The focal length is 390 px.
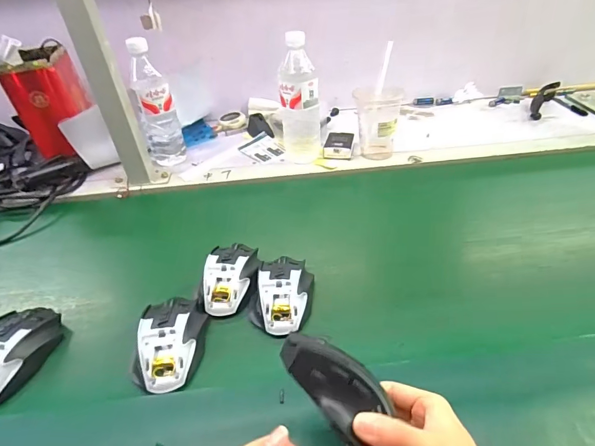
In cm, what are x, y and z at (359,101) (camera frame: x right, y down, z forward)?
(11.3, -22.1, 70.9)

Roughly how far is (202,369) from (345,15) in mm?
747

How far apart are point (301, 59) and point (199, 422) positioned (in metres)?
0.545

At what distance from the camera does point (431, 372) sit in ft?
1.441

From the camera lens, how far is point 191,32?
0.805 metres

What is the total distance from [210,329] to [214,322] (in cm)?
1.1

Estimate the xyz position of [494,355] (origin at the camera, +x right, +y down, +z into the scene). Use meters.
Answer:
(0.226, 0.151, 0.436)

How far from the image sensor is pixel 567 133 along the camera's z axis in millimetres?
782

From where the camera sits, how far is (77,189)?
0.733m

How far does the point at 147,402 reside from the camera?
40.5cm

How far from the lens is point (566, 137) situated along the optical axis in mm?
771

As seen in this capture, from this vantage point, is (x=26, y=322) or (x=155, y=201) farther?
(x=155, y=201)

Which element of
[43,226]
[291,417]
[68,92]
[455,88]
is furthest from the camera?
[455,88]

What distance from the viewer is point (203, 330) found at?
45.5cm

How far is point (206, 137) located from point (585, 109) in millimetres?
847

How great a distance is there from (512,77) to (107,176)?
36.48 inches

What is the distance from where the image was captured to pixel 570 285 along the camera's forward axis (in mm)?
472

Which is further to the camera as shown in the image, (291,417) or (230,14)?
(230,14)

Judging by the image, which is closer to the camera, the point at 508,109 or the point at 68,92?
the point at 68,92

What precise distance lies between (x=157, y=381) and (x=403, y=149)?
593mm

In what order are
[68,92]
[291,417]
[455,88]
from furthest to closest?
[455,88] > [68,92] > [291,417]

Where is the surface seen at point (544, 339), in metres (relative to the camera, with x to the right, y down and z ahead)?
(0.281, 0.133, 0.429)

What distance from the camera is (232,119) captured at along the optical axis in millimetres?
902
